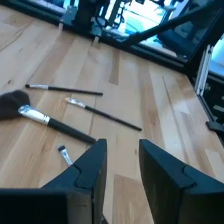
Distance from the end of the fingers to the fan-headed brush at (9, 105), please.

approximately 0.225 m

